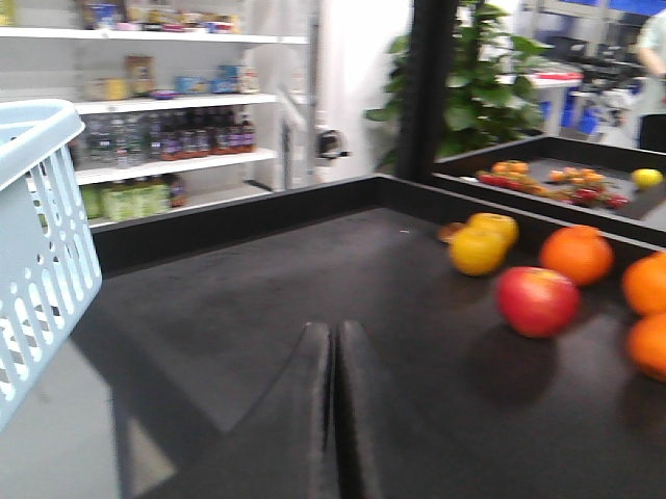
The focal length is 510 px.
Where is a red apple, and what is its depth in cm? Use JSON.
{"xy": [537, 298], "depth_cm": 65.1}
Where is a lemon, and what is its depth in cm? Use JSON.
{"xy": [477, 250], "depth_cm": 83.3}
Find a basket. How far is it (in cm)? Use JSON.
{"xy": [49, 265], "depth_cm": 34.4}
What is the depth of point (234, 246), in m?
0.910
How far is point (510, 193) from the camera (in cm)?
107.8
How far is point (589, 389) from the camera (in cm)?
58.2
